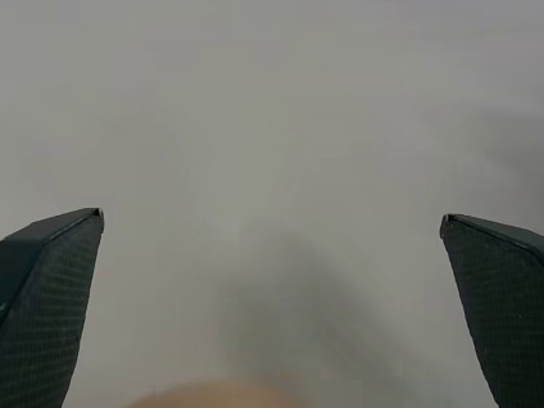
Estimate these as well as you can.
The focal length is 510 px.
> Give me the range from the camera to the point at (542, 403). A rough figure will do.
About 7 cm
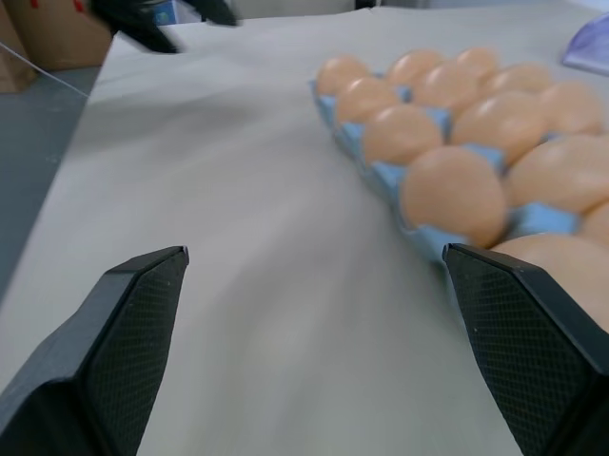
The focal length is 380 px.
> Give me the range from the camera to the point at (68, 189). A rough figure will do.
About 23 cm
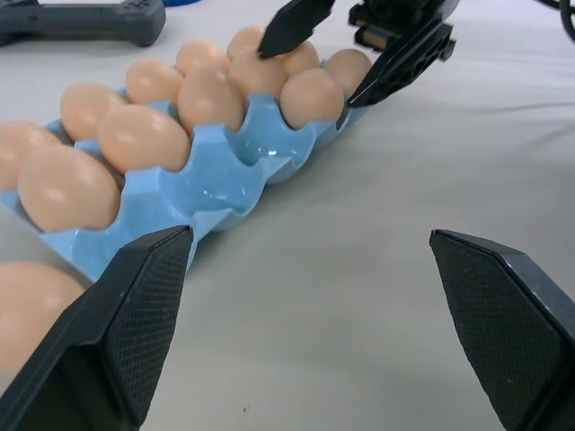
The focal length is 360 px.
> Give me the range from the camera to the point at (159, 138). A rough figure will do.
About 18 cm
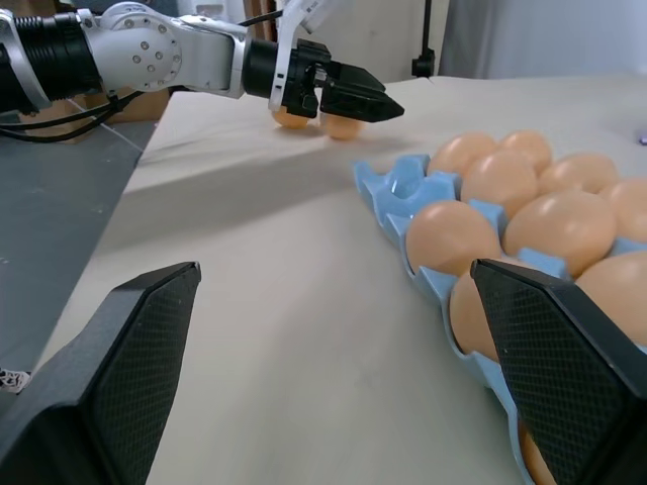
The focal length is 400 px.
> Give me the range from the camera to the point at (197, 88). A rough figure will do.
About 34 cm
